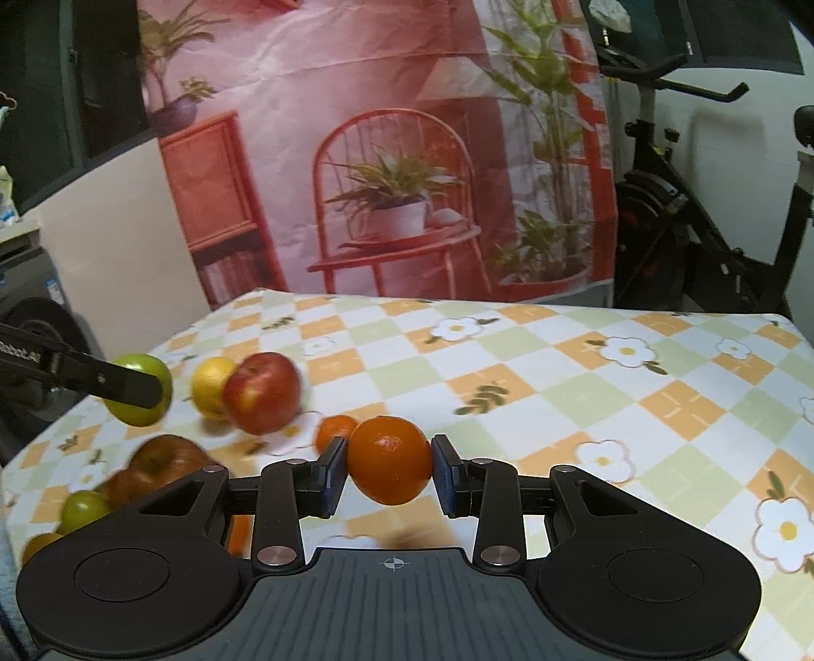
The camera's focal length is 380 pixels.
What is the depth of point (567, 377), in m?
0.288
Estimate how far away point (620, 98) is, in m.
0.877
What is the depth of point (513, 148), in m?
0.879
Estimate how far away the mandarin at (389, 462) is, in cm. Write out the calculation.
Physical span ≈ 3.4 cm
Edges: (389, 416), (389, 505)
Span in pixels = 505 − 416 = 89 px
Depth = focal length × physical span ÷ span in pixels = 380 × 3.4 ÷ 89 = 14.5 cm
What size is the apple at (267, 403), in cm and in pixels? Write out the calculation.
Physical span ≈ 6.3 cm
Edges: (247, 357), (279, 429)
Span in pixels = √((279 − 247)² + (429 − 357)²) = 79 px
